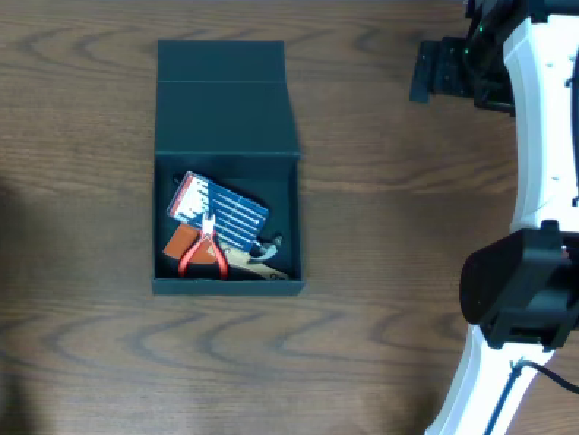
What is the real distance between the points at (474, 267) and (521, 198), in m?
0.071
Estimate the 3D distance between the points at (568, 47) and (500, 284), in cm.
19.5
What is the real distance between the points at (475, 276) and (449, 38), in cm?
30.0
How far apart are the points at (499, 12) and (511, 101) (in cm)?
17.0
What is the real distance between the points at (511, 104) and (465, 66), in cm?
7.0
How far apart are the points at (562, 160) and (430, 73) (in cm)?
27.2
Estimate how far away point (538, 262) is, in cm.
49.2
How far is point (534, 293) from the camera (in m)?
0.521
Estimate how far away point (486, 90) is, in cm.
70.2
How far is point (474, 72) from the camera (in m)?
0.680
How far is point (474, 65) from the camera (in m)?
0.670
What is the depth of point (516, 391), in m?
0.606
